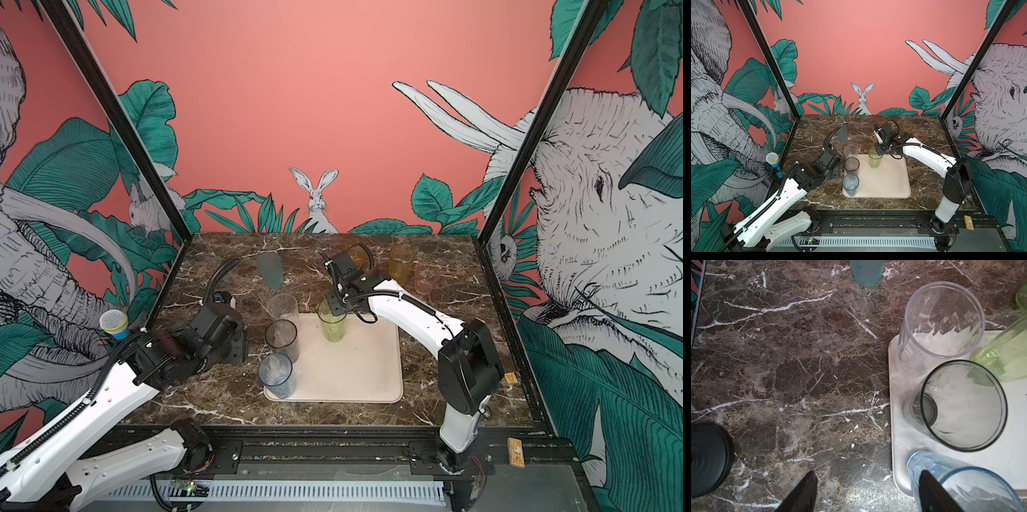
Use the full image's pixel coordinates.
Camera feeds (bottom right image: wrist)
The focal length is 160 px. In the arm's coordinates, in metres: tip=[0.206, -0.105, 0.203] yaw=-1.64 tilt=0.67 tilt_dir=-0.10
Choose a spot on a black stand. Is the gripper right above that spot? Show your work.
Black stand: at (699, 459)
Spot straight below the gripper: (864, 442)
Error right in the picture ≈ -0.272 m
Error up in the picture ≈ -0.024 m
Picture right, in the arm's axes = (cos(yaw), sin(yaw)) = (cos(-1.64), sin(-1.64)) = (-0.069, -0.998)
Picture up, in the arm's axes = (-sin(yaw), cos(yaw)) = (0.998, -0.069)
Move = error right × picture right + error up × picture up = -0.272 × (-0.069, -0.998) + (-0.024) × (0.998, -0.069) = (-0.005, 0.273) m
Target = tip + move = (0.206, -0.105) + (-0.005, 0.273) = (0.201, 0.168) m
Distance to move = √((-0.005)² + 0.273²) = 0.273 m
Lined up (within 0.02 m)? 0.273 ≥ 0.02, so no
